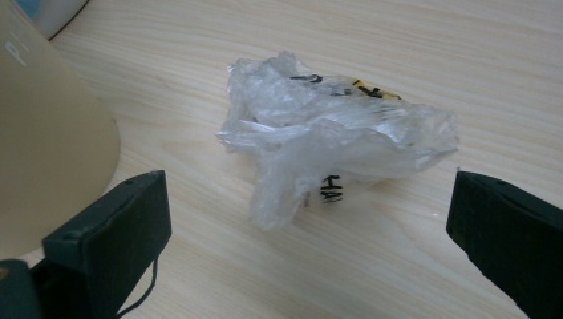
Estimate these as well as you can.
Give a pixel on the crumpled plastic wrapper, and its distance along the optical axis in metres. Answer can't see it if you can't see it.
Answer: [332, 141], 0.144 metres
how far apart point [434, 148] and point [368, 20]
(in metres) Tell me briefly.
Answer: The Euclidean distance from point [434, 148] to point [368, 20] measures 0.186 metres.
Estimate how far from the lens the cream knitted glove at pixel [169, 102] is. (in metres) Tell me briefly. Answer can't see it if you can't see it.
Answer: can't see it
Give a pixel on the table, and its distance along the optical axis in metres. Answer can't see it if you can't see it.
Answer: [466, 55], 0.246 metres
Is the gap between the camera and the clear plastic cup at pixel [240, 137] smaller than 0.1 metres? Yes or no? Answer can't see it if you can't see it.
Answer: can't see it
